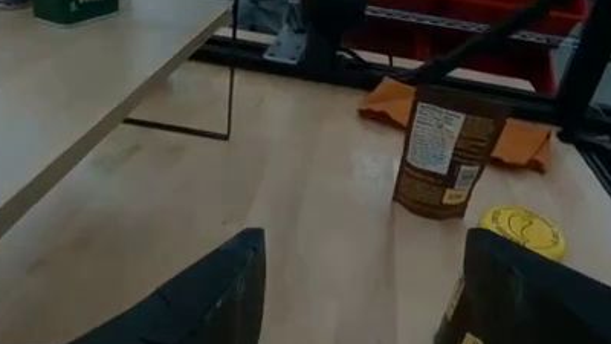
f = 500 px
Suppose the photo fades out column by column, beginning on the right. Is the yellow lid gone before the middle of the picture?

yes

To get the brown packet located at (457, 123) closer to the gripper, should someone slide it left or right in the camera image?

left

In a re-render with exponential distance fog, which would show weaker contrast, the yellow lid or the brown packet located at (457, 123)?

the brown packet

If the camera faces along -z, as in OpenGL, which would have the smaller z coordinate, the yellow lid or the brown packet located at (457, 123)?

the brown packet

